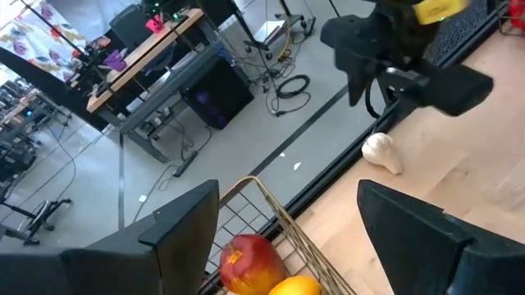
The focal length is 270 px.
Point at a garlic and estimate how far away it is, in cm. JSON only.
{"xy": [380, 154], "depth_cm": 37.6}
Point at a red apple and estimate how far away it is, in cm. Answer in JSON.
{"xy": [252, 267], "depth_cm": 32.0}
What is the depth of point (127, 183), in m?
2.85
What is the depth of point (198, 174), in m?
2.25
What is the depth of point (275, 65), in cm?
275.9
